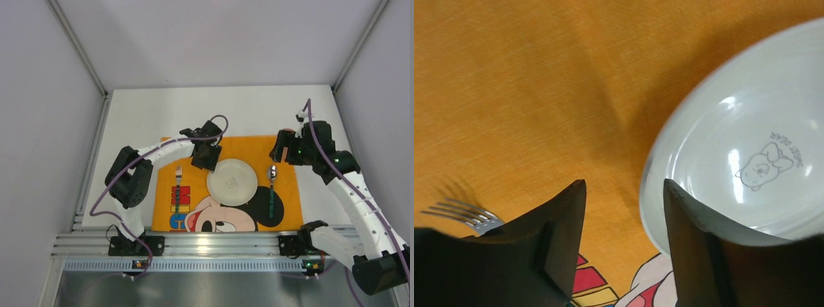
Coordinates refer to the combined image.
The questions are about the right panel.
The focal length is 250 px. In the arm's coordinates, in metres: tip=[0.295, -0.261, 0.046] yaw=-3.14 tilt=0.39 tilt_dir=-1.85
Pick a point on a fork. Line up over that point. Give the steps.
Fork: at (466, 214)
Where the gripper would land: (619, 163)
Error right in the image ~ -0.115 m
Error up in the image ~ -0.039 m
Image right, in the arm's axes = (cos(yaw), sin(yaw)) = (cos(-3.14), sin(-3.14)) = (-1.000, -0.002)
Image up, in the arm's axes = (-sin(yaw), cos(yaw)) = (0.002, -1.000)
Move = error right * image right + error up * image up = -0.115 * (-1.000, -0.002) + (-0.039) * (0.002, -1.000) = (0.115, 0.039) m
New position = tip + move = (0.295, -0.261) + (0.115, 0.039) = (0.410, -0.222) m
Length of the move = sqrt(0.115**2 + 0.039**2) = 0.121 m
Lined up to begin with (within 0.02 m)? 0.121 >= 0.02, so no
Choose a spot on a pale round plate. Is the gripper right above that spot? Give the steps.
Pale round plate: at (747, 160)
Where the gripper would land: (619, 163)
Error right in the image ~ 0.091 m
Error up in the image ~ -0.002 m
Image right, in the arm's axes = (cos(yaw), sin(yaw)) = (cos(-3.14), sin(-3.14)) = (-1.000, -0.002)
Image up, in the arm's axes = (-sin(yaw), cos(yaw)) = (0.002, -1.000)
Move = error right * image right + error up * image up = 0.091 * (-1.000, -0.002) + (-0.002) * (0.002, -1.000) = (-0.091, 0.002) m
New position = tip + move = (0.295, -0.261) + (-0.091, 0.002) = (0.204, -0.259) m
Length of the move = sqrt((-0.091)**2 + 0.002**2) = 0.091 m
Lined up (within 0.02 m)? 0.091 >= 0.02, so no
